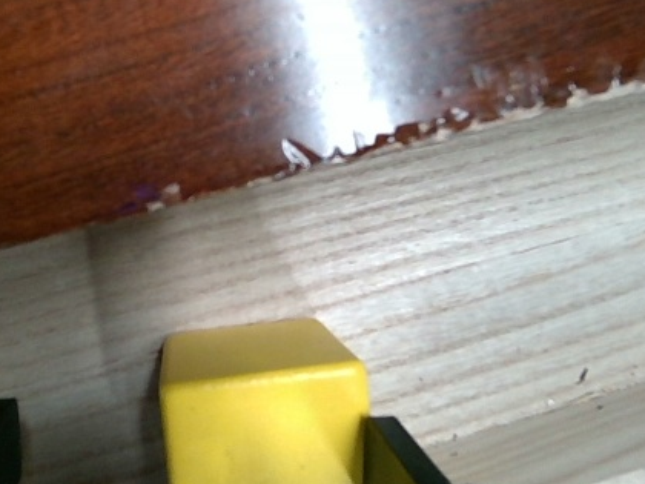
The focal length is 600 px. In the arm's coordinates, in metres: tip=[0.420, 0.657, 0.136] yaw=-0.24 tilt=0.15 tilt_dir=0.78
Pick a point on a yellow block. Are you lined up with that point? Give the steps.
Yellow block: at (263, 403)
Where the gripper would land: (199, 418)
Offset right in the image ~ 0.015 m
Offset up in the image ~ 0.011 m
Image right, in the arm's axes = (cos(yaw), sin(yaw)) = (cos(-0.24), sin(-0.24)) = (0.971, -0.238)
Image up, in the arm's axes = (-sin(yaw), cos(yaw)) = (0.238, 0.971)
Move = offset right * image right + offset up * image up = 0.015 * (0.971, -0.238) + 0.011 * (0.238, 0.971) = (0.017, 0.007) m
Target = tip + move = (0.420, 0.657) + (0.017, 0.007) = (0.437, 0.664) m
Distance to move = sqrt(0.017**2 + 0.007**2) = 0.018 m
Lined up (within 0.02 m)? 0.018 < 0.02, so yes
